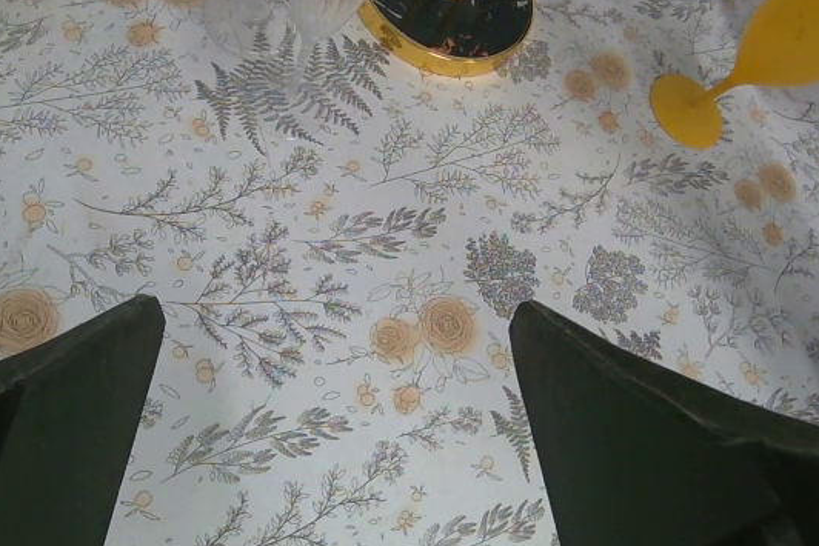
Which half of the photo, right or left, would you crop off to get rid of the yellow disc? Right.
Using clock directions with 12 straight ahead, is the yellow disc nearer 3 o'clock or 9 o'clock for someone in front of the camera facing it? 9 o'clock.
